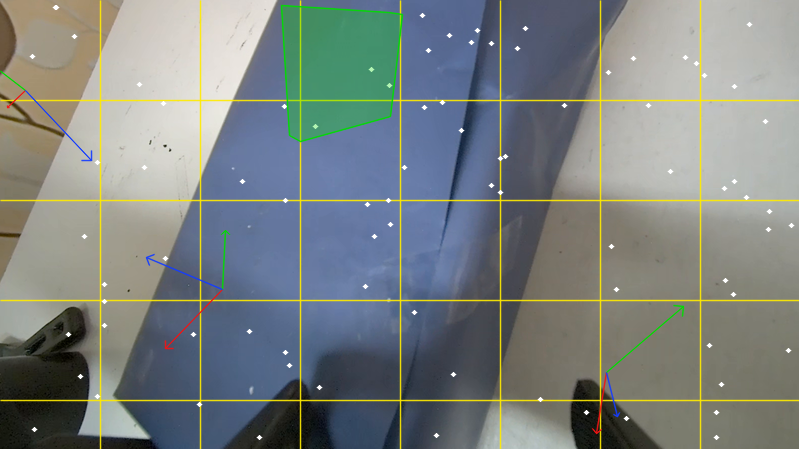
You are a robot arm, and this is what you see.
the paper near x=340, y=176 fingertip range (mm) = 69
